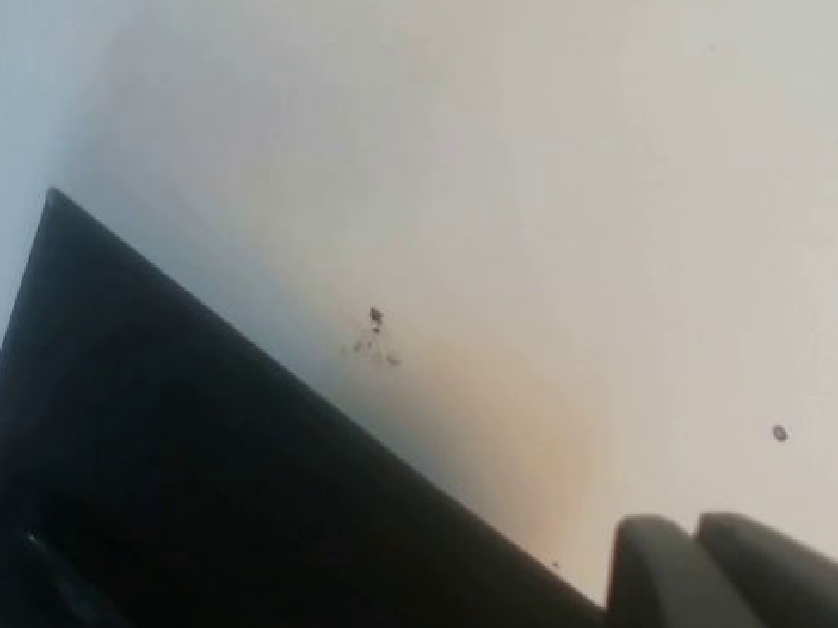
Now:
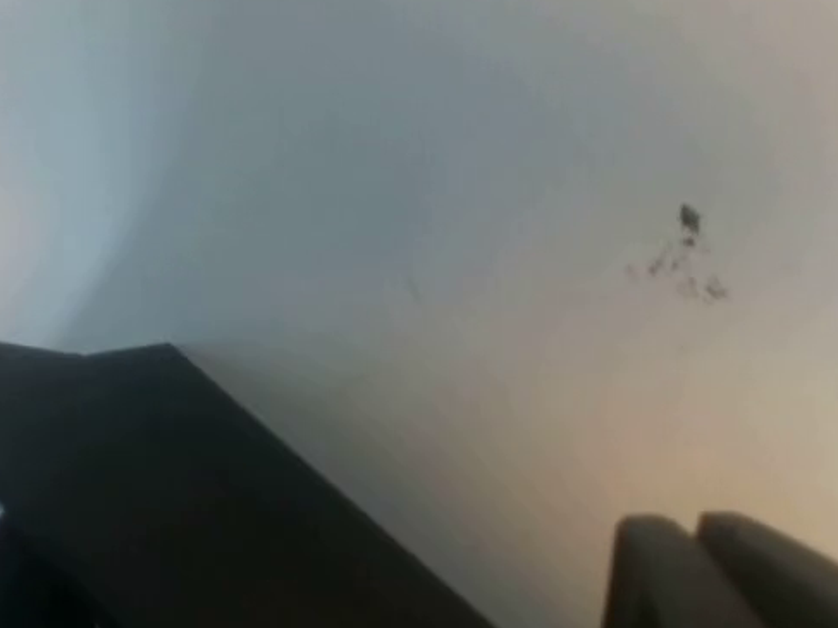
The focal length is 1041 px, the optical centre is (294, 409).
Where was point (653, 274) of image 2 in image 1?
[357, 350]
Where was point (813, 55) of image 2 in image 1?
[439, 221]
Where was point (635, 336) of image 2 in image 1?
[348, 389]
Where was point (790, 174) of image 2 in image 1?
[431, 290]
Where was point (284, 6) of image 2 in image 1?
[121, 180]
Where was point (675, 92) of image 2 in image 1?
[364, 240]
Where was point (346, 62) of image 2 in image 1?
[162, 217]
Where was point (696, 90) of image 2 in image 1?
[375, 240]
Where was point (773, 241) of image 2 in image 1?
[424, 330]
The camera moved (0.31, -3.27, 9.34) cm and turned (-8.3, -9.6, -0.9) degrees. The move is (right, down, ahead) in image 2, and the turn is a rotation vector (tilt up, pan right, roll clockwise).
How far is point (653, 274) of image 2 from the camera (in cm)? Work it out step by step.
In image 1: (357, 350)
Lens distortion: small
Corrected for the turn = (357, 350) rotated by (8.3, 9.6, 0.9) degrees = (541, 195)
Shift in x = 541 - 653 = -112 px
Pixels from centre = 541 - 294 = 247 px
Depth = (focal length * move right - pixels from centre * move ahead) / shift = (1041 * 0.31 - 247 * 9.34) / (-112) = (322.71 - 2306.98) / (-112) = -1984.27 / (-112) = 17.7 cm
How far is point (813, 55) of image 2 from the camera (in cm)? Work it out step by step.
In image 1: (439, 221)
Lens distortion: small
Corrected for the turn = (439, 221) rotated by (8.3, 9.6, 0.9) degrees = (637, 53)
Shift in x = 637 - 813 = -176 px
Pixels from centre = 637 - 294 = 343 px
Depth = (focal length * move right - pixels from centre * move ahead) / shift = (1041 * 0.31 - 343 * 9.34) / (-176) = (322.71 - 3203.62) / (-176) = -2880.91 / (-176) = 16.4 cm
